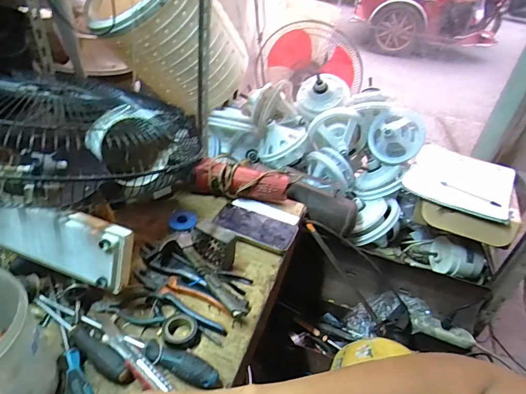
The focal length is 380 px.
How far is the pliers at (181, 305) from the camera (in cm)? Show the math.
Opposite edges: (134, 274), (225, 336)
Actual size parallel to the image plane ~ 17.9 cm
Size in the image = sqrt((225 - 134)**2 + (336 - 274)**2) = 110 px
Depth = focal length * actual size / size in the image = 380 * 17.9 / 110 = 61.8 cm
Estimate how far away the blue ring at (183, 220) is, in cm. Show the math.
Opposite edges: (168, 221), (197, 221)
Actual size parallel to the image plane ~ 5.6 cm
Size in the image = 197 - 168 = 29 px
Depth = focal length * actual size / size in the image = 380 * 5.6 / 29 = 73.4 cm
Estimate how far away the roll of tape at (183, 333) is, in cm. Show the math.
Opposite edges: (161, 331), (199, 331)
Actual size parallel to the image plane ~ 5.7 cm
Size in the image = 199 - 161 = 38 px
Depth = focal length * actual size / size in the image = 380 * 5.7 / 38 = 57.0 cm
